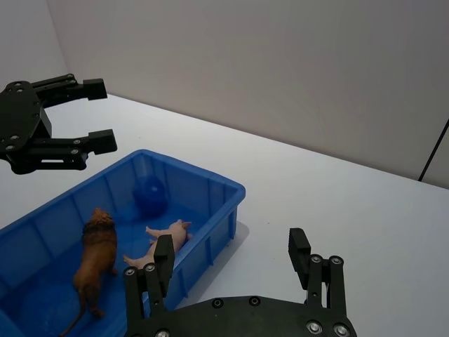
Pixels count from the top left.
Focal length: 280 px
The span of the small round blue toy at (149, 192) from edge to edge is 4.1 cm.
The distance from the camera to the rectangular bright blue plastic bin at (39, 245) is 30.3 cm.
The distance of the pig at (178, 228) from the small round blue toy at (149, 192) is about 7.3 cm.
From where the picture was taken, the pig at (178, 228) is about 33.3 cm away.
